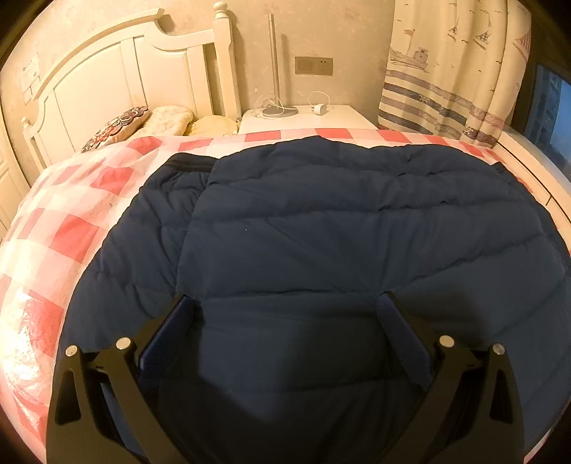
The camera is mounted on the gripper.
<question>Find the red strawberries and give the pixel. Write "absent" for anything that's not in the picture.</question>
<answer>absent</answer>
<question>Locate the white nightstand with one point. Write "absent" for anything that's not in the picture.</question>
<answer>(307,116)</answer>
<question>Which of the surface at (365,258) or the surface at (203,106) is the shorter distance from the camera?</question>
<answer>The surface at (365,258)</answer>
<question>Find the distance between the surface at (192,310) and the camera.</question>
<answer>10.6 centimeters</answer>
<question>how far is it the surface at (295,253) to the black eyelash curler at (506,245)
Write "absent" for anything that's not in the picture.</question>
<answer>absent</answer>
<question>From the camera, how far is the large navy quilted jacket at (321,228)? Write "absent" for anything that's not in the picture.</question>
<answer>12.2 centimeters</answer>
